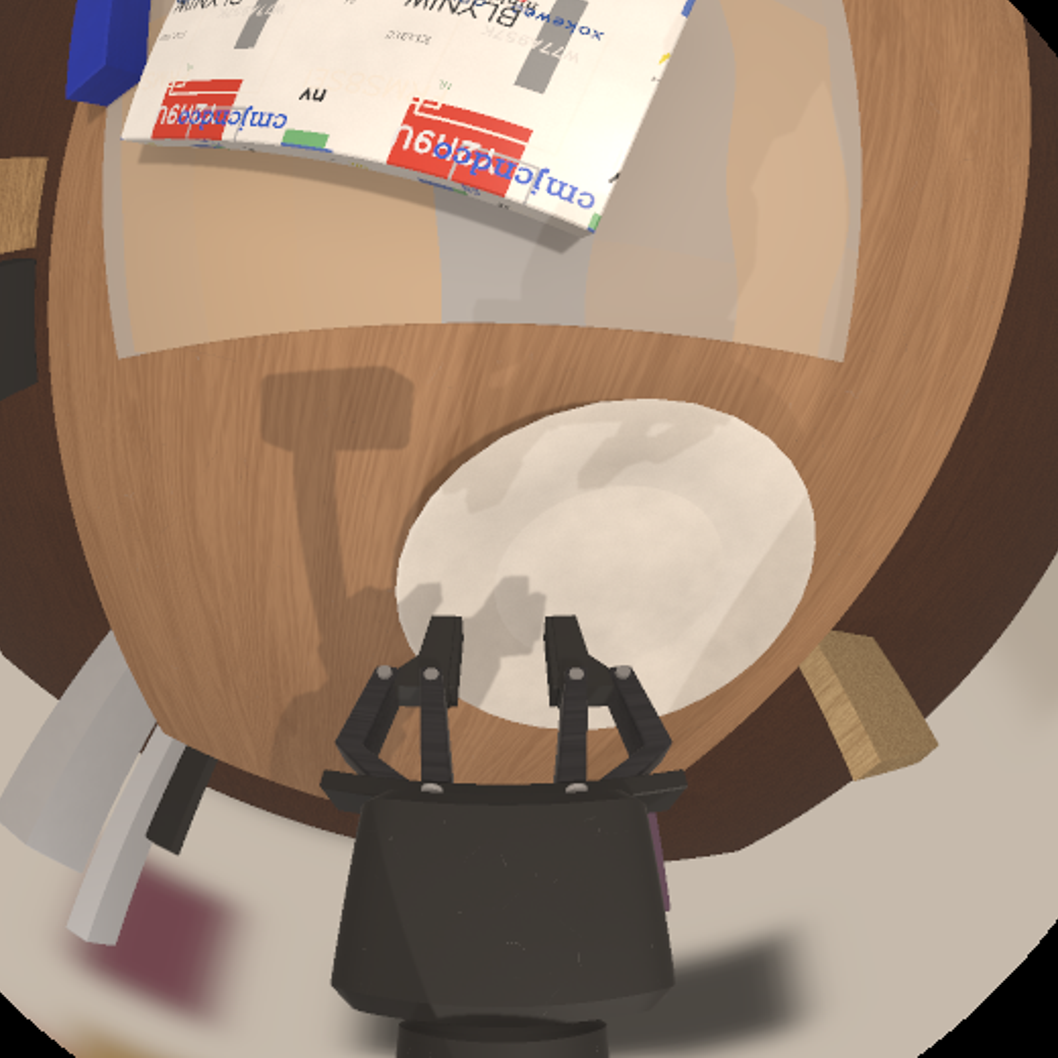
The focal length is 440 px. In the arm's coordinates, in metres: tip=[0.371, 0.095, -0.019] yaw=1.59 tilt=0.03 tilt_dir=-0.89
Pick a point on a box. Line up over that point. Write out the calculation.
Box: at (420, 60)
Spot straight below the gripper: (505, 546)
Error right in the picture ≈ -0.025 m
Error up in the picture ≈ 0.195 m
Picture right, in the arm's axes = (cos(yaw), sin(yaw)) = (cos(1.59), sin(1.59)) = (-0.019, 1.000)
Picture up, in the arm's axes = (-sin(yaw), cos(yaw)) = (-1.000, -0.019)
Move = error right · picture right + error up · picture up = -0.025 · (-0.019, 1.000) + 0.195 · (-1.000, -0.019) = (-0.195, -0.029) m
Goal = tip + move = (0.371, 0.095) + (-0.195, -0.029) = (0.176, 0.066) m
Distance to move = √((-0.195)² + (-0.029)²) = 0.197 m
Lined up before the move (within 0.02 m)? 0.197 ≥ 0.02, so no
